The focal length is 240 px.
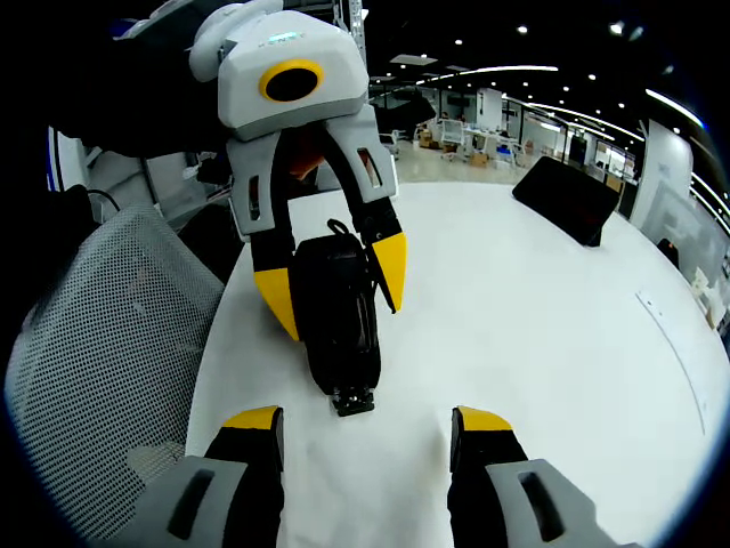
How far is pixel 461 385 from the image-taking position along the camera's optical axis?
15.9 cm

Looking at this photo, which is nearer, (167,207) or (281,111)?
(281,111)

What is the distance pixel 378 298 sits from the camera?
0.771 feet

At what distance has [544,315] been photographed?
7.85 inches

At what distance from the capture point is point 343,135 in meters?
0.120

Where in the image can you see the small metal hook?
(338, 227)

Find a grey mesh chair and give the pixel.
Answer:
[104, 331]

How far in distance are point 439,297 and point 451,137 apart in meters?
4.135

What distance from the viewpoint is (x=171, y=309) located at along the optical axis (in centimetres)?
19.5

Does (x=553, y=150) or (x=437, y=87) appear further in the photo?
(x=437, y=87)

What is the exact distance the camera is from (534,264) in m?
0.265

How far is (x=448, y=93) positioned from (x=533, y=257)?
5.846 metres

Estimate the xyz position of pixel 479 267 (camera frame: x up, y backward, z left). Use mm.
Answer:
(26, -261, -131)

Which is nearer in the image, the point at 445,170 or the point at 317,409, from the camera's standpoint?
the point at 317,409

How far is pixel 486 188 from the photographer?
1.633ft

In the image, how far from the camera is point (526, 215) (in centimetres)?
38.6

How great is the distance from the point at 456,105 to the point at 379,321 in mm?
5938

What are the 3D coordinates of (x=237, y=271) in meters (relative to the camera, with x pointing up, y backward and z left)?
(0.025, -0.288, 0.172)

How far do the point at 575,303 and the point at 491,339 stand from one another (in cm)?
14.5
